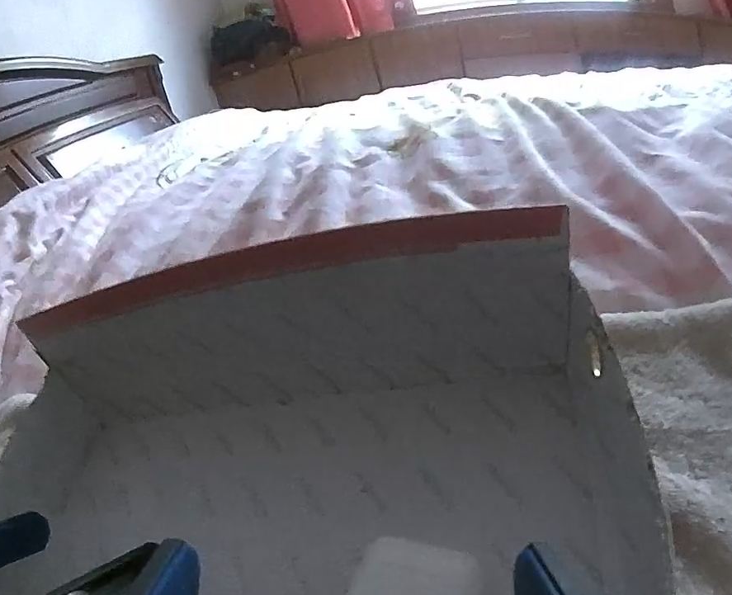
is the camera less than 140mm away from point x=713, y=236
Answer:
No
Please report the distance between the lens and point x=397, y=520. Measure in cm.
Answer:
17.9cm or so.
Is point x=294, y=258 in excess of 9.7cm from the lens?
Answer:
Yes
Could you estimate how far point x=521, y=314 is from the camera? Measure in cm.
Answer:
Maybe 20.0cm.
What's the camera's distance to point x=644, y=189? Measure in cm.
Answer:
Around 31.2cm.
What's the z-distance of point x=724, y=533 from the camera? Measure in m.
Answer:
Roughly 0.136m from the viewpoint.
